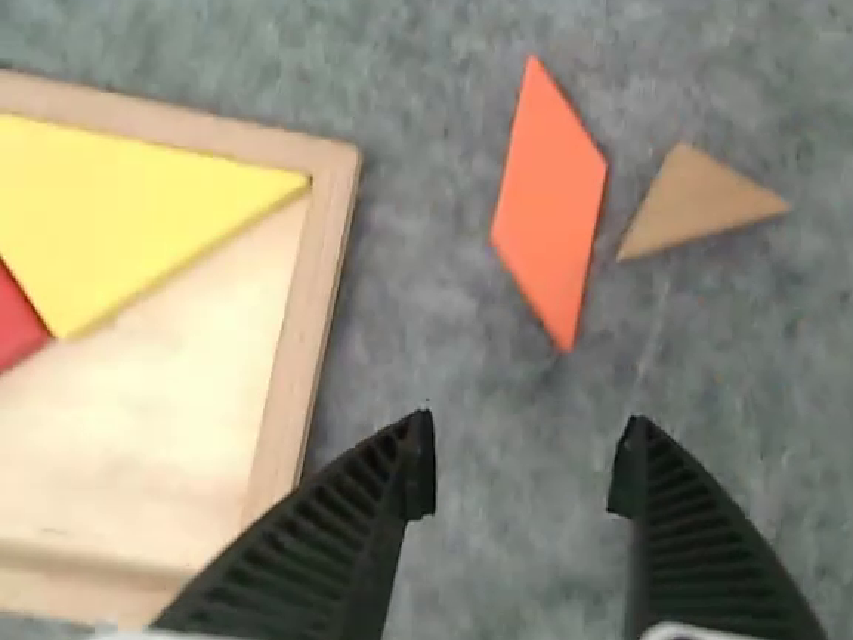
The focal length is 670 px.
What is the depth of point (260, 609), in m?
0.08
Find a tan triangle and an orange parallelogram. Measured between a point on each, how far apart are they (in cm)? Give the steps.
Tan triangle: pixel (694, 203), depth ≈ 17.9 cm
Orange parallelogram: pixel (547, 200), depth ≈ 17.2 cm
Gap across the image ≈ 4.0 cm
Depth gap = 17.9 - 17.2 = 0.7 cm
Straight-line distance = √(gap across the image² + depth gap²) = √(4.0² + 0.7²) = 4.1 cm
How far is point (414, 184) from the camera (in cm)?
17.6
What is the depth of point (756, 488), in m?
0.18
